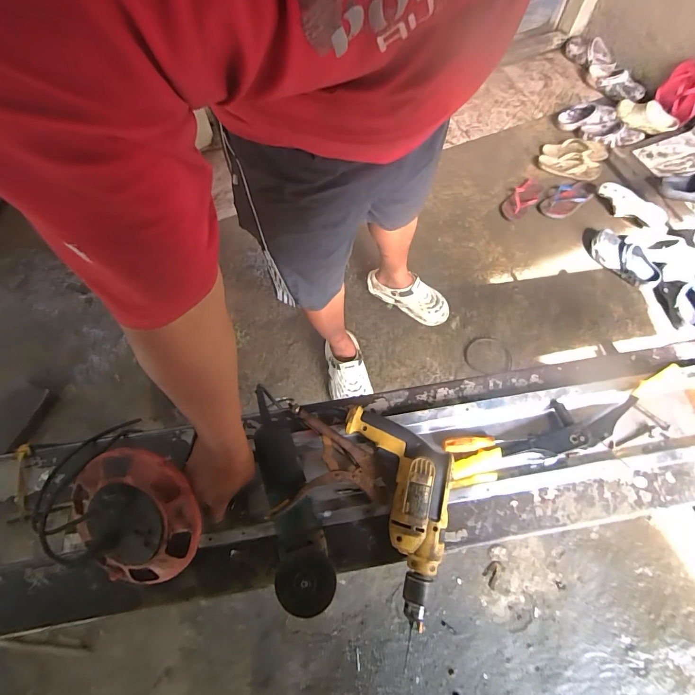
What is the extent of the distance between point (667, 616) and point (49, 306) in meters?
2.104

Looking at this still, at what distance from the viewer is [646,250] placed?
139.0cm

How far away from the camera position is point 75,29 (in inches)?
5.58

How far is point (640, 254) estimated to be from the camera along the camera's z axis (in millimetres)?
1330

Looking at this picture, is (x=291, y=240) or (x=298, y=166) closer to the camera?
(x=298, y=166)

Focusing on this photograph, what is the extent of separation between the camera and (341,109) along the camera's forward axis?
340 millimetres

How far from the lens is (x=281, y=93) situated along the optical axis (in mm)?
259

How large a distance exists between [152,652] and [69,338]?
3.175ft

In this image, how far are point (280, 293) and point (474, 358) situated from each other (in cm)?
69.6

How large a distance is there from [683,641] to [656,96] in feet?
6.241

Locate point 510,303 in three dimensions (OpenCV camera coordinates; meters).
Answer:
(0.572, -0.155, 1.330)

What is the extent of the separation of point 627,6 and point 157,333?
2239 mm

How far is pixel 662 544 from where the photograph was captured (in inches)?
42.14

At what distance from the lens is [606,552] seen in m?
1.046

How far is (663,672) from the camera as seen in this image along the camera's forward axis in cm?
95.7

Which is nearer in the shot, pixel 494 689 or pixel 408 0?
pixel 408 0

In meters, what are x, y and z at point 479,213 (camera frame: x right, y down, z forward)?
(0.516, -0.522, 1.479)

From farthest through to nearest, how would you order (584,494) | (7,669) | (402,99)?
(7,669), (584,494), (402,99)

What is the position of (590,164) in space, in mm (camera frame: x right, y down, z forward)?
(974, -737, 1523)

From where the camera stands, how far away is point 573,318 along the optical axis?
131.3cm

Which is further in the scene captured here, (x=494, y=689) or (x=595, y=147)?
(x=595, y=147)

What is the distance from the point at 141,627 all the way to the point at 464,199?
1736mm

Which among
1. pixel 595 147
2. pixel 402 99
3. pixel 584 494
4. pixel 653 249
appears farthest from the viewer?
pixel 595 147
